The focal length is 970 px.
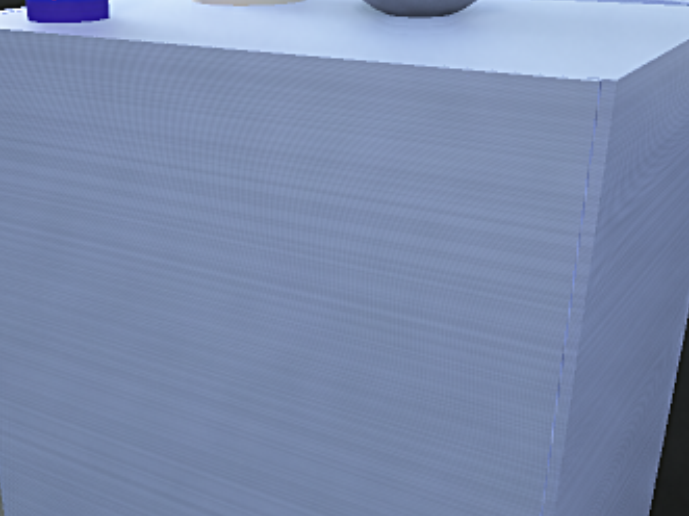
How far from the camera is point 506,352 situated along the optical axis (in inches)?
19.49

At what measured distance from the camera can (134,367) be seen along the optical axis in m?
0.63

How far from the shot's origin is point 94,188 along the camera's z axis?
60.1 centimetres

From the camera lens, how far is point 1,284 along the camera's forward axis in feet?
2.21
